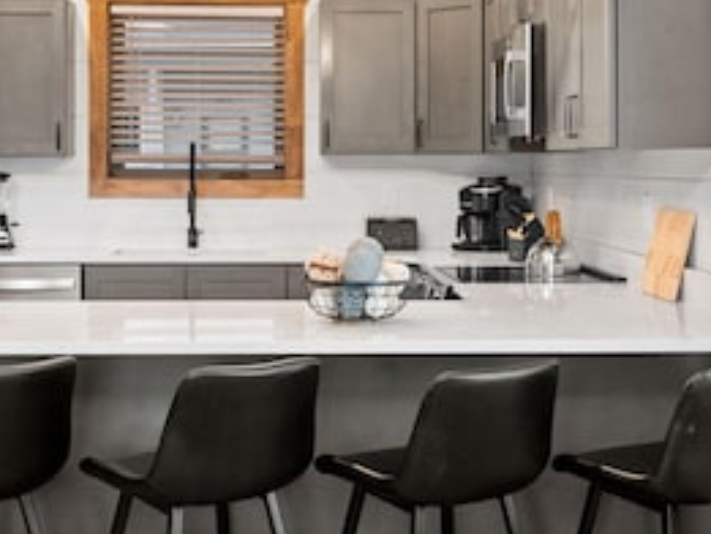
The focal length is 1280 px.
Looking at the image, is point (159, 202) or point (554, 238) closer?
point (554, 238)

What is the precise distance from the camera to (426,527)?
10.8 ft

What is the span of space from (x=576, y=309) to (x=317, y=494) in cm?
95

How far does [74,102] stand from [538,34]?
101 inches

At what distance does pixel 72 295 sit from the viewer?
5574 millimetres

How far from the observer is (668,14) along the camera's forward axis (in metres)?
3.62

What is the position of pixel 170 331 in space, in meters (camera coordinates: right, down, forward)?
(-0.46, 0.16, 3.15)

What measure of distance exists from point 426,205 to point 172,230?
48.8 inches

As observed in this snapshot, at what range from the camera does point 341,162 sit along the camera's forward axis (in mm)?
6215

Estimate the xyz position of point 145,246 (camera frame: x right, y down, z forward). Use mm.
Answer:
(-1013, -100, 6131)

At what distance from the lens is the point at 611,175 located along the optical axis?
495 cm

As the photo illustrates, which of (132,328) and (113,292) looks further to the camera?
(113,292)

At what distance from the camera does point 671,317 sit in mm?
3559

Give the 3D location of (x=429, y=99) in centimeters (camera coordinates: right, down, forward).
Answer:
(34, -78, 589)

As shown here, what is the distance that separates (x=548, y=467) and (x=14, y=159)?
367 centimetres

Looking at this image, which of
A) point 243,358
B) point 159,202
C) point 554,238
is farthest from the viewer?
point 159,202

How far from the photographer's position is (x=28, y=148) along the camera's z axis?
19.1 ft

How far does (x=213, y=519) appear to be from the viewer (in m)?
3.32

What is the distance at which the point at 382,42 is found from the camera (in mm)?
5923

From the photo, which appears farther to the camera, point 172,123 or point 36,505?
point 172,123

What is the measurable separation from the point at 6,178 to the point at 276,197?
4.25 feet

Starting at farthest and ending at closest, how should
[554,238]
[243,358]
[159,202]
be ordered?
[159,202] > [554,238] > [243,358]

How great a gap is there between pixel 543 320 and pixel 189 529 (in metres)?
1.07
